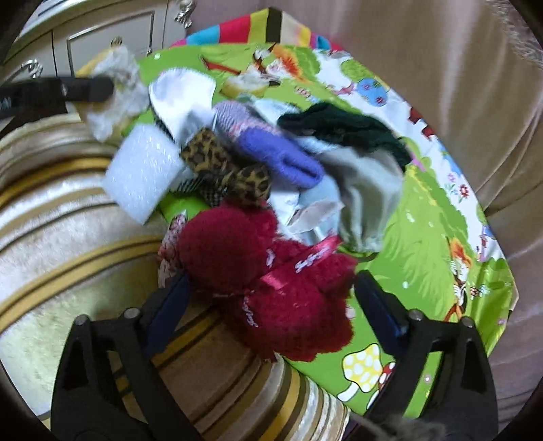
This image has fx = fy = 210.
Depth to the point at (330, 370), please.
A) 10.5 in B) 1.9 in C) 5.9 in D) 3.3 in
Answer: C)
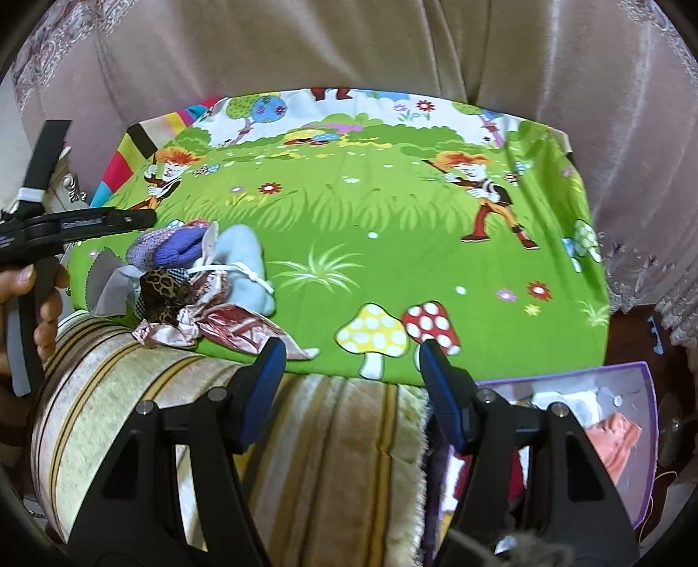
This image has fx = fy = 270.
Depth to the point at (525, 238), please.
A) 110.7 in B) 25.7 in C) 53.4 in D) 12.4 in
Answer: D)
